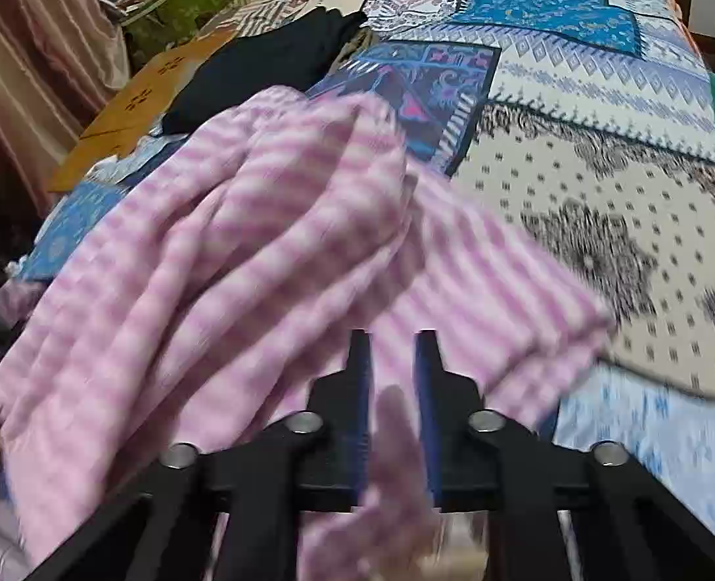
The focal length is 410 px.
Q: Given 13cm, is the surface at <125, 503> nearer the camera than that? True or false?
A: true
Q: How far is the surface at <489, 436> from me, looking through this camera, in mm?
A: Close to 74mm.
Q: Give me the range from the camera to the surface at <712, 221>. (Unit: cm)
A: 21.2cm.
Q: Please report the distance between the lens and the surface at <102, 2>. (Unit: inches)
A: 48.1in, roughly.
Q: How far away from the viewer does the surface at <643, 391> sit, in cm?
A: Its depth is about 17.3cm.
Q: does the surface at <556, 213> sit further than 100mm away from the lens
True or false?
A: true
